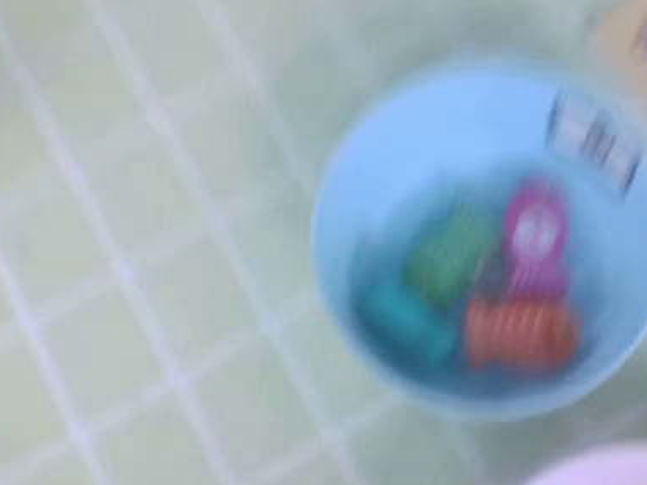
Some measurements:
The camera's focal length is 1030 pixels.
> Tell me how far into the scene the spot at (x=398, y=374) sits, measured from the camera. (Unit: millimeters) Tell me briefly.
Looks like 340 mm.
> What's the distance to the spot at (x=192, y=214) from the camera position (millimeters)? Tell me briefly.
Estimated at 413 mm.
> Need depth of the spot at (x=188, y=181) from the camera. (Unit: millimeters) Tell me briefly.
Roughly 418 mm from the viewpoint.
> does the spot at (x=192, y=96) sit further than 200 mm away from the lens
yep
> Which is the far one, the spot at (x=442, y=347) or the spot at (x=263, y=91)? Tell me briefly.
The spot at (x=263, y=91) is the farther one.
> Distance of the spot at (x=395, y=262) from the lens (millimeters)? Tell me briefly.
About 391 mm from the camera.
